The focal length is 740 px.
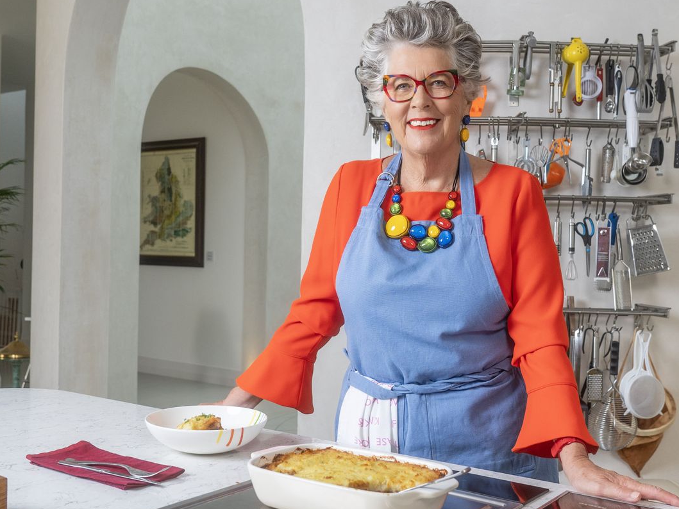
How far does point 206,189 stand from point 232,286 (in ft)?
3.21

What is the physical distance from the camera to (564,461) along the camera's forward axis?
1.24m

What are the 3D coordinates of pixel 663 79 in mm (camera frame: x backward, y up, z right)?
(-2645, 622, 1155)

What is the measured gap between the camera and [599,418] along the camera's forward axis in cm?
266

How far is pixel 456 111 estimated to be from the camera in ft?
4.80

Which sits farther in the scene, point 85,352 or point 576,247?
point 85,352

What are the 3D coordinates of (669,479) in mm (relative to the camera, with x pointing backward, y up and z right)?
(-2690, -817, 1201)

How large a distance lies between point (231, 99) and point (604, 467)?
4.58 m

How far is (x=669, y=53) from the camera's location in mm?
2650

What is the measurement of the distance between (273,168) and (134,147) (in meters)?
1.63

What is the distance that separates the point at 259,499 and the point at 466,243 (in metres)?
0.67

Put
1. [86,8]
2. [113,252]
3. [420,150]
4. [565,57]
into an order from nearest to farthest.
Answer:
[420,150]
[565,57]
[86,8]
[113,252]

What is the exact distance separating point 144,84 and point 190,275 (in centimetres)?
248

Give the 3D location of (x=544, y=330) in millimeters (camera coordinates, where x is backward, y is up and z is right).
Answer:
(-1379, -141, 381)

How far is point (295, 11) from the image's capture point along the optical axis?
21.2 feet

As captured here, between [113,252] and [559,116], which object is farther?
[113,252]

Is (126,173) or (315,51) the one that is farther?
(126,173)

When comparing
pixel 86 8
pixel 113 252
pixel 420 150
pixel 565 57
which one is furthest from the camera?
pixel 113 252

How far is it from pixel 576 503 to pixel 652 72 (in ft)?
6.79

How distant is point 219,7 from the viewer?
5.85 metres

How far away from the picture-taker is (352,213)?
62.0 inches

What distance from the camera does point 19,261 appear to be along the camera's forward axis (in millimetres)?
10337

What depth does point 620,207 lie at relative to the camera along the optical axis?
2761 mm
